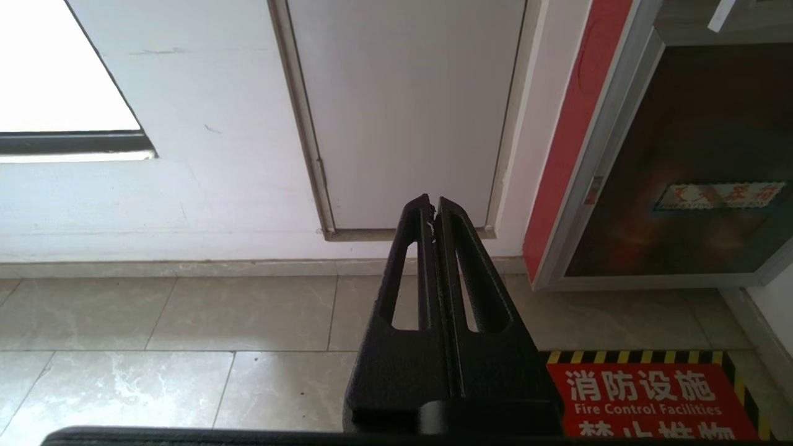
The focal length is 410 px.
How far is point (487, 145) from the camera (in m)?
1.097
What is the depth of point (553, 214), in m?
1.035
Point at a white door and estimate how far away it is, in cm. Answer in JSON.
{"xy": [402, 111], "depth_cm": 102.7}
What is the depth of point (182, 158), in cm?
110.7
